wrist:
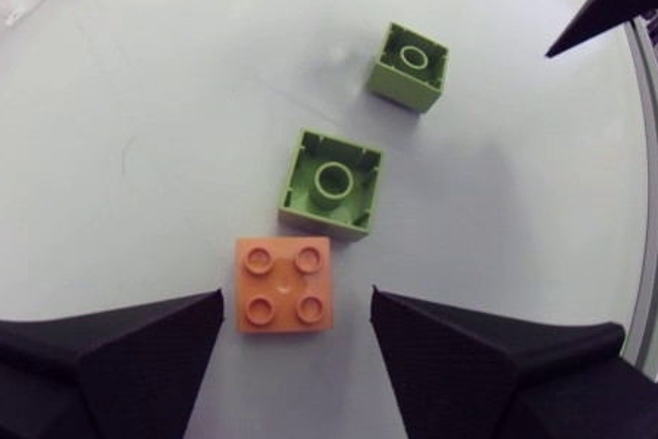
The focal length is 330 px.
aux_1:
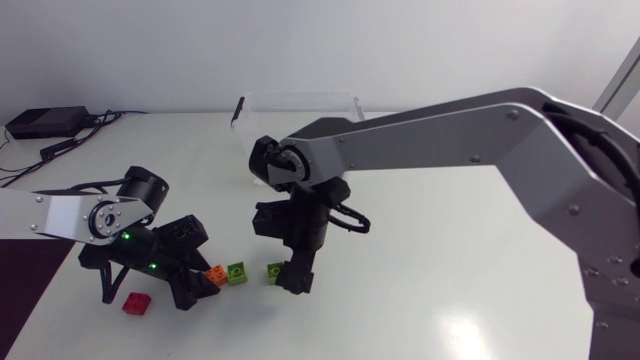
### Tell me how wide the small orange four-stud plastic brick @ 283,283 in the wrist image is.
1.2 inches

